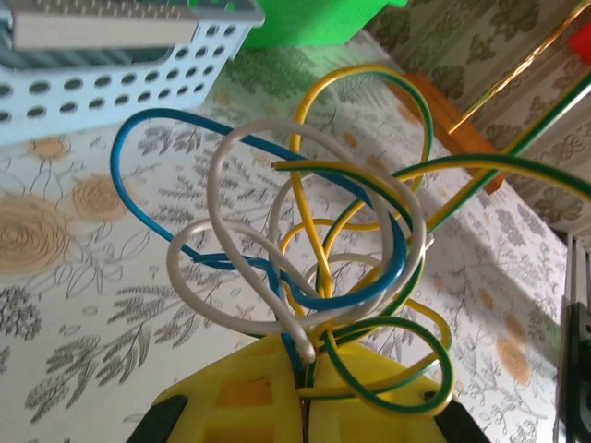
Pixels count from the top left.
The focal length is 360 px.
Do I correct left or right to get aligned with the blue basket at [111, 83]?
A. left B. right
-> A
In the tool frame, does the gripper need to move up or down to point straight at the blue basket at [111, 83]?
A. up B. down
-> A
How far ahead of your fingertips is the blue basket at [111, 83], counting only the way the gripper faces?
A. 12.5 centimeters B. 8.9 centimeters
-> A
